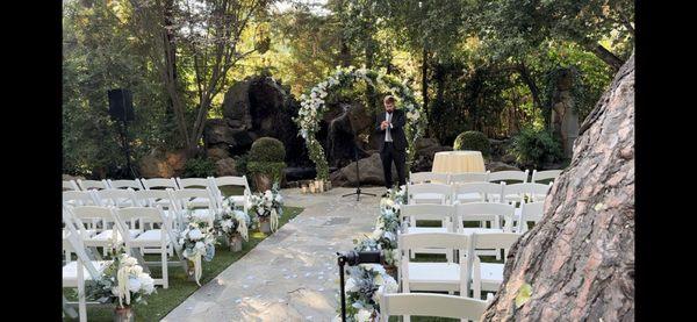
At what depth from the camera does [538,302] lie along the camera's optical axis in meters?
1.72

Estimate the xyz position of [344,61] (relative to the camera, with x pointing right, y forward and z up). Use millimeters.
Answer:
(-138, 18891, 3382)

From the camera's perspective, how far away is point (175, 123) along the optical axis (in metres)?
15.2

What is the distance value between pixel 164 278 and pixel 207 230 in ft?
2.24

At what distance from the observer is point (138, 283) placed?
4.07 m

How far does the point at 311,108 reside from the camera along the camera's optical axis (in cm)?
1254

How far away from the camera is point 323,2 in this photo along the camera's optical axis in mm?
17906

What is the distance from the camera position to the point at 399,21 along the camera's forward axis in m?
15.0

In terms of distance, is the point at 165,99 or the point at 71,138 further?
the point at 165,99

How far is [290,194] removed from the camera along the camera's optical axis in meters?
12.5

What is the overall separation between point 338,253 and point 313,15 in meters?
15.7

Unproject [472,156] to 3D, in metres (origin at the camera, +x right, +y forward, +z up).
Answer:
(2.09, 9.41, 0.08)

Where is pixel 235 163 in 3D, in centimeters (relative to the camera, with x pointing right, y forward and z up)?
(-298, 1468, -6)

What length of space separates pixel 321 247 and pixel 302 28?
36.0ft

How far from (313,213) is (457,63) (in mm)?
10125

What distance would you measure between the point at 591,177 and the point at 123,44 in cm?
1443

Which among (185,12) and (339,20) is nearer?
(185,12)

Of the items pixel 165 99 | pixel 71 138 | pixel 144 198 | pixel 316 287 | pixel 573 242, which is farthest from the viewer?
pixel 165 99

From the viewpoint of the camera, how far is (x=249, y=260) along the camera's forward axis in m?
6.27

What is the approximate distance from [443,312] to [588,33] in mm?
9573

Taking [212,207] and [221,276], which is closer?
[221,276]

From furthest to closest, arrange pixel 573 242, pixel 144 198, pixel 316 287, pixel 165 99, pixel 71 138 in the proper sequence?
pixel 165 99, pixel 71 138, pixel 144 198, pixel 316 287, pixel 573 242

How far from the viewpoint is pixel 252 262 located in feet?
20.4
